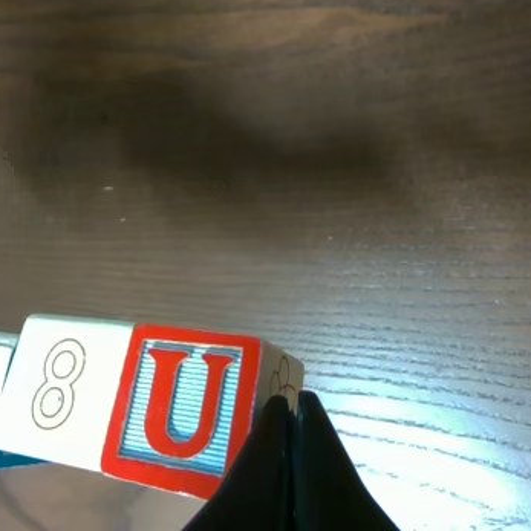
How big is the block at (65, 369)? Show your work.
True span ~ 2.8 cm
Edge pixels: (44, 459), (77, 319)
Apparent span = sqrt((77 - 44)**2 + (459 - 319)**2) = 144 px
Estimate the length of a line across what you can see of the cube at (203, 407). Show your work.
True span ~ 2.9 cm
Edge pixels: (183, 491), (222, 333)
Apparent span = sqrt((222 - 183)**2 + (491 - 333)**2) = 163 px
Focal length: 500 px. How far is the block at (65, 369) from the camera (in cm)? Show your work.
Depth = focal length * true span / apparent span = 500 * 2.8 / 144 = 9.7 cm
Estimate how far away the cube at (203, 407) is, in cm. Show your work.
Depth = focal length * true span / apparent span = 500 * 2.9 / 163 = 8.9 cm
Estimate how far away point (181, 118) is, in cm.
22.5
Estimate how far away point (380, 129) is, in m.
0.189
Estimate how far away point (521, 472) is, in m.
0.175
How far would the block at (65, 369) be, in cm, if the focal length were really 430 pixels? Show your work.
Depth = focal length * true span / apparent span = 430 * 2.8 / 144 = 8.4 cm
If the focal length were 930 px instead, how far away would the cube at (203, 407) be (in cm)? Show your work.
Depth = focal length * true span / apparent span = 930 * 2.9 / 163 = 16.5 cm
